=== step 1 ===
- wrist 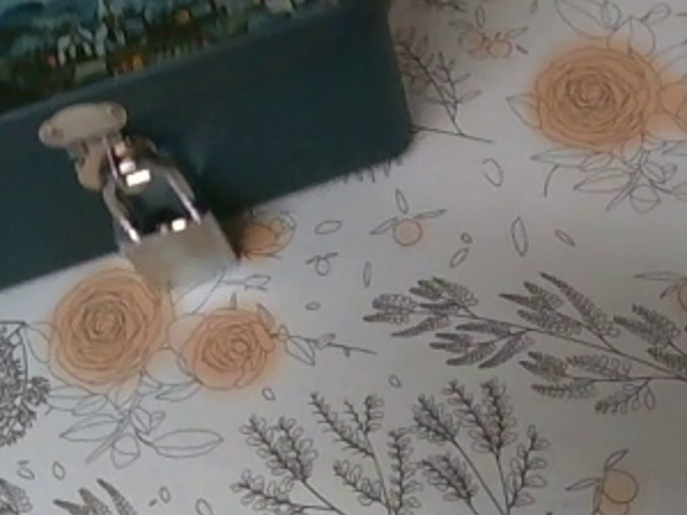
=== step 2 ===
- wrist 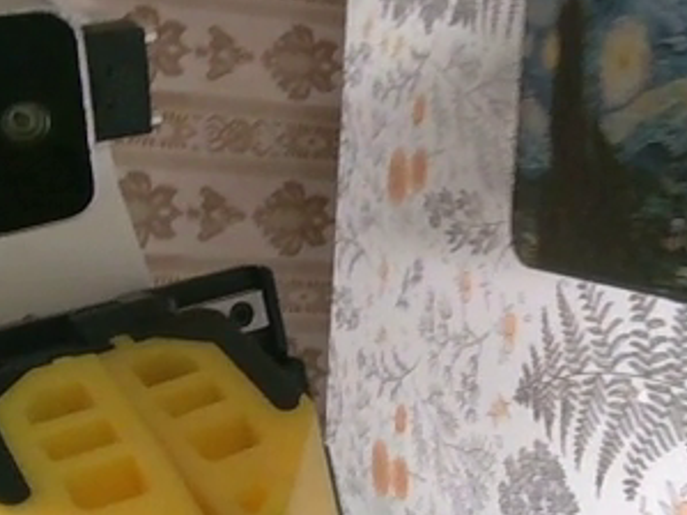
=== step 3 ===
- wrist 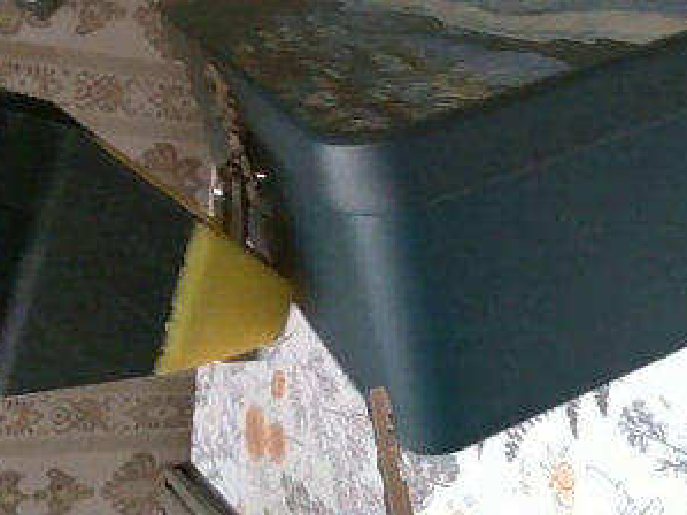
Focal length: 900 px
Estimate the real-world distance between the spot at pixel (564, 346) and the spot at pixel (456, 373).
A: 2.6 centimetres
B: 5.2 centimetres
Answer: A
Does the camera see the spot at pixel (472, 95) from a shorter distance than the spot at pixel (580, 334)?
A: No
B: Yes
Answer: B
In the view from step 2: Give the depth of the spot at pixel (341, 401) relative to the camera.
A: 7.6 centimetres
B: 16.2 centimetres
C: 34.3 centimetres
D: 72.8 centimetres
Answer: D
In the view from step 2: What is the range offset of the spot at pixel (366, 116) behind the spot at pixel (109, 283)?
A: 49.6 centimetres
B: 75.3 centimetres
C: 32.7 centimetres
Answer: A
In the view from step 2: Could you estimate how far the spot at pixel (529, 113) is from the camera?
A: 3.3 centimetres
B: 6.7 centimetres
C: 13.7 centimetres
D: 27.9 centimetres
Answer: D
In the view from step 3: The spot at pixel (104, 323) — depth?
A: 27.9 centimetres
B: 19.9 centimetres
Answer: B
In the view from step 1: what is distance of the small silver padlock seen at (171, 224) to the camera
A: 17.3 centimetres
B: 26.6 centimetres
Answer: B
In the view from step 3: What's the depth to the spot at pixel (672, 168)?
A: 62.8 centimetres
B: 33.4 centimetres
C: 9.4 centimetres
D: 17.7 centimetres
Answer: D
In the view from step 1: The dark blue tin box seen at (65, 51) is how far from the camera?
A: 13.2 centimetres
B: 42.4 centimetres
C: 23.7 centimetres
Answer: C
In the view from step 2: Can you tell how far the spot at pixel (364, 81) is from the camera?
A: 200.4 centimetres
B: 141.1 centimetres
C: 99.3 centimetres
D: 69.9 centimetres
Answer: D
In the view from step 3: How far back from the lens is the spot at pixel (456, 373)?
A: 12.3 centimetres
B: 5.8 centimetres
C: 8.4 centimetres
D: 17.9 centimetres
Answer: D
